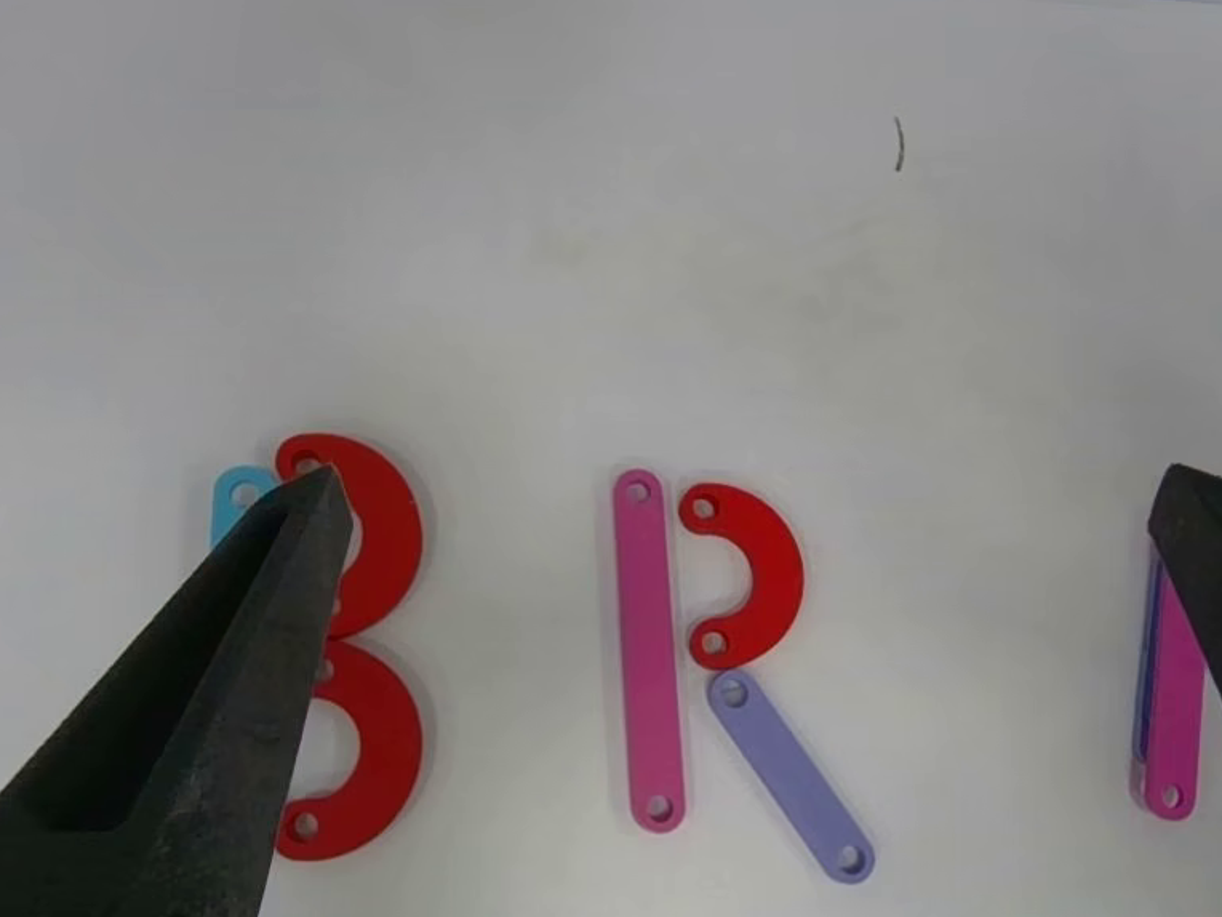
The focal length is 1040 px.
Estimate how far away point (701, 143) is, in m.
0.43
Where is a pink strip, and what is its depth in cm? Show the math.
Position in the image: (635, 493)
Endpoints: (638, 469), (658, 830)
Size in the image = √((658 - 638)² + (830 - 469)²) = 362 px
Real size ≈ 13.0 cm
Depth = focal length · real size / size in the image = 1040 · 13.0 / 362 = 37.3 cm
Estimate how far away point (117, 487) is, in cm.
35.2
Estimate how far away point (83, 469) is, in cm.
35.2
